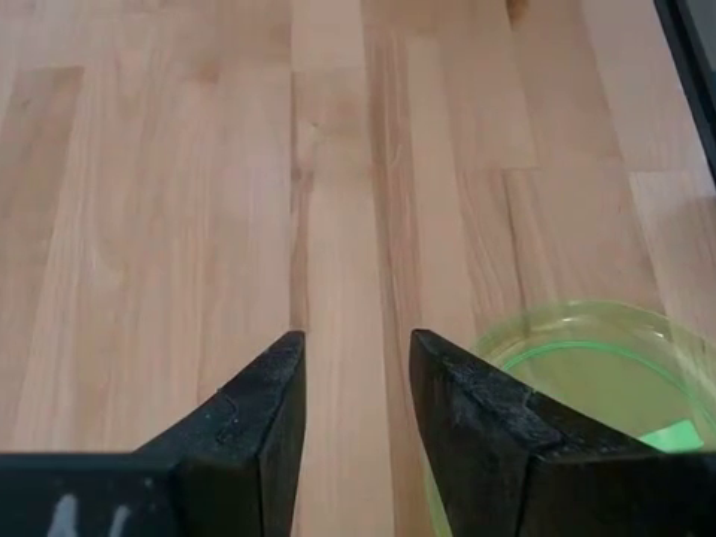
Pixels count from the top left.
For a straight-on approach to the green plate located at x=579, y=390, what lateral and vertical repositioning does the gripper need first? A rough figure will do.

4 inches right / 3 inches down.

Would the green plate located at x=579, y=390 remain out ahead of the end effector after it moves 1.8 inches forward?

Yes.

